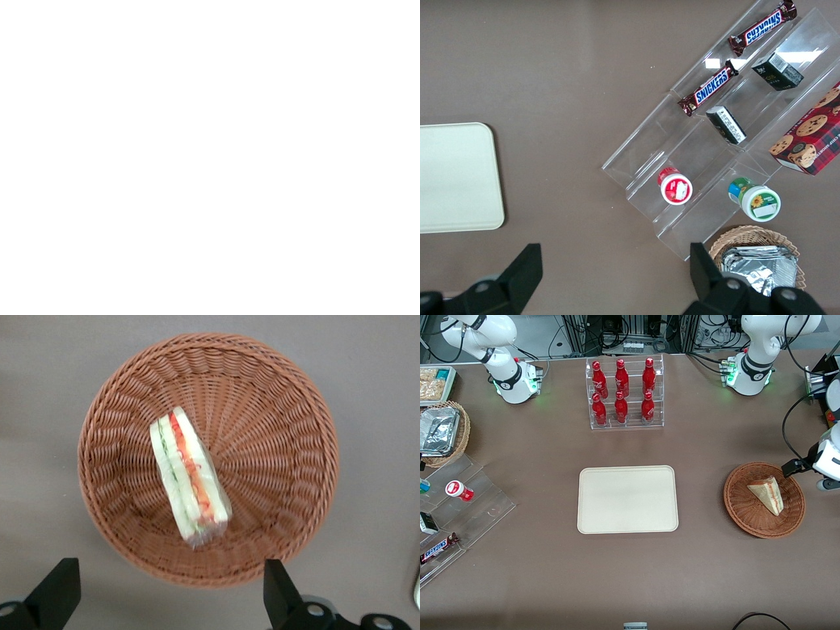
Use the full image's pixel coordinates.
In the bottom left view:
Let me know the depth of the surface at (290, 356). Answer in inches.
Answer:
It's 15 in away.
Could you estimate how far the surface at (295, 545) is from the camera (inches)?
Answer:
About 15 in.
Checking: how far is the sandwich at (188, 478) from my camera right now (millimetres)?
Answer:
309 mm, roughly.
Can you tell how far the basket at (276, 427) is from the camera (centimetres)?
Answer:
Depth: 38 cm.
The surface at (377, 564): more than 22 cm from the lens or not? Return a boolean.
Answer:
True
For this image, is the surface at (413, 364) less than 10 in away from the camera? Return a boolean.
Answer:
False
